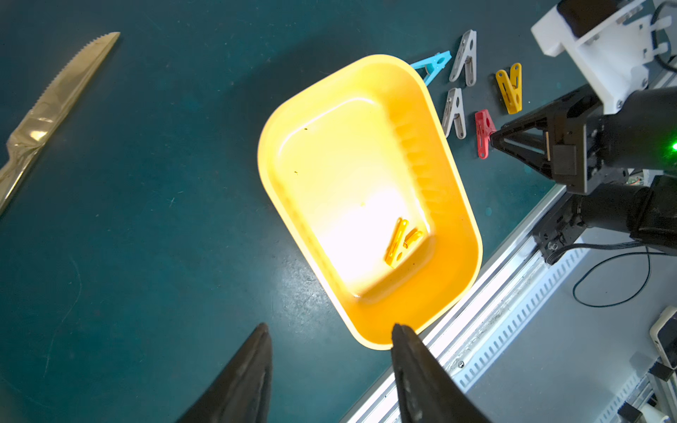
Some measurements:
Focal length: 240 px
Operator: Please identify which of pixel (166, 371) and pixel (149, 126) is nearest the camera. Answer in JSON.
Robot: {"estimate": "pixel (149, 126)"}
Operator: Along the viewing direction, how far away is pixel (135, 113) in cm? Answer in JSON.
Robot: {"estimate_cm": 20.7}
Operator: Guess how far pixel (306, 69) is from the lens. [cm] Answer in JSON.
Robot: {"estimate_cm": 24.0}
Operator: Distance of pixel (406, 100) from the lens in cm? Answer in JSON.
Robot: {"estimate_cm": 22.8}
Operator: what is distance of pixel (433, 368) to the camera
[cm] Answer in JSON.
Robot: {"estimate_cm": 7.0}
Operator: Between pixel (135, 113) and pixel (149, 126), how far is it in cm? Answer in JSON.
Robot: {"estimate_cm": 1.4}
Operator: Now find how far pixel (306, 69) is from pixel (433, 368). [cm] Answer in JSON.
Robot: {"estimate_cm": 25.2}
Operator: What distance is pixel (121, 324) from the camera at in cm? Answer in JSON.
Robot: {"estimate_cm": 22.7}
